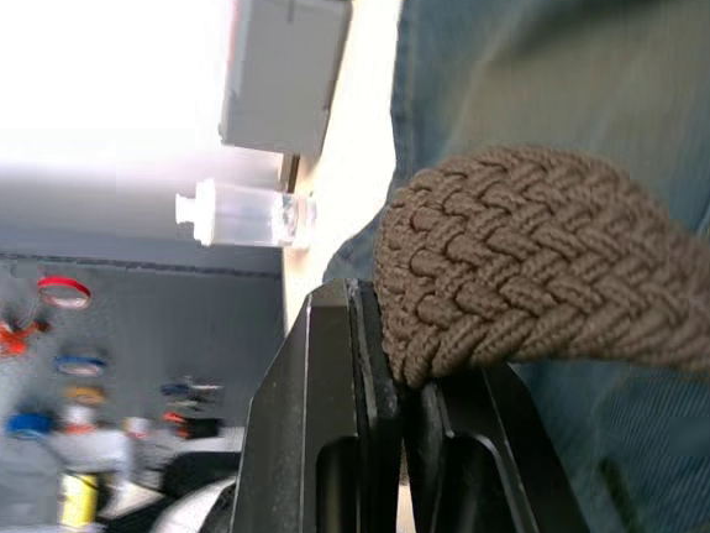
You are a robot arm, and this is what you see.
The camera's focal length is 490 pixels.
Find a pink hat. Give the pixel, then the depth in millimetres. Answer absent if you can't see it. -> absent
Depth to the spot at pixel 362,322, please. [millimetres] No need to be exact. Tell me briefly. -> Approximately 71 millimetres.
At which pixel can you see the braided belt, and how far away, in millimetres? Answer absent if you can't see it. -> 515,254, 59 millimetres
Tell me how much more distant the spot at pixel 316,87 is than the spot at pixel 409,165. [millimetres] No need to be exact. Answer in a sentence. -> The spot at pixel 316,87 is 237 millimetres farther back.
